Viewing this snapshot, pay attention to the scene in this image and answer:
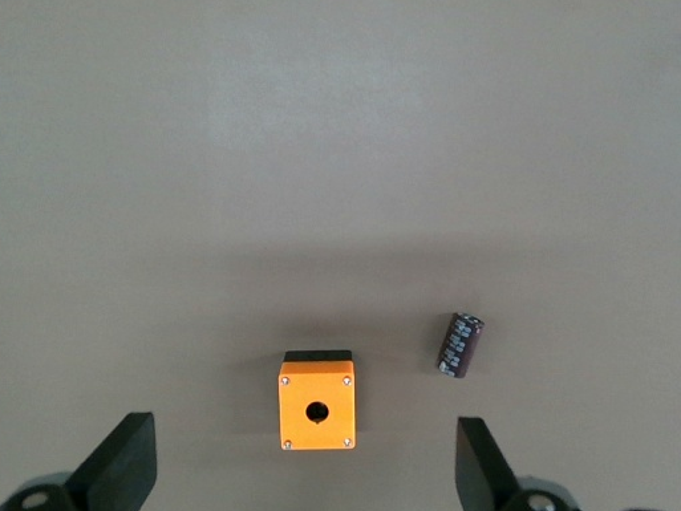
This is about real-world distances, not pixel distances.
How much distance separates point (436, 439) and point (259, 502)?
0.209 m

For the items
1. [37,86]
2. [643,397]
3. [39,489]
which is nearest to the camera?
[39,489]

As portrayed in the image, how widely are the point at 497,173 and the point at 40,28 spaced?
1.526ft

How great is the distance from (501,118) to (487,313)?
20.1 centimetres

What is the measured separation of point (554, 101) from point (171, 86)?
37.6 cm

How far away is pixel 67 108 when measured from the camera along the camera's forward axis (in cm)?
49.7

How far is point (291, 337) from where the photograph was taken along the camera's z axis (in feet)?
1.785

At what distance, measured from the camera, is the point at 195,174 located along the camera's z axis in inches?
20.10

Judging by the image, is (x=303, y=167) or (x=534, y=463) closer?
(x=303, y=167)

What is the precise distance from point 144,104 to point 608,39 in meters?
0.459

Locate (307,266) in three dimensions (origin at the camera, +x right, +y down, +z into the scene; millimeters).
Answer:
(-34, 11, 530)

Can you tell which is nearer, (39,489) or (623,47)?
(39,489)

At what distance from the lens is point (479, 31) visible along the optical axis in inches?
19.24

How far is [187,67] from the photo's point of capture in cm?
49.1

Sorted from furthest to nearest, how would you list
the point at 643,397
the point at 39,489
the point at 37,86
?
the point at 643,397, the point at 37,86, the point at 39,489

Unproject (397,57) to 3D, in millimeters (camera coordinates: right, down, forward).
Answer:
(55, -192, 492)

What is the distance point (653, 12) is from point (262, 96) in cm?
39.0

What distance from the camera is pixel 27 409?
21.87 inches

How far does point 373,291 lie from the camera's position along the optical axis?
536mm

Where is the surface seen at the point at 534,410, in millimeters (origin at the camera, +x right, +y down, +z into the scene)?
(213, 170, 563)

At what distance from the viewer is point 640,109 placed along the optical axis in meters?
0.505

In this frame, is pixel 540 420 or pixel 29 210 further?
pixel 540 420

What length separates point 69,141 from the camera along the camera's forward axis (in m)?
0.503
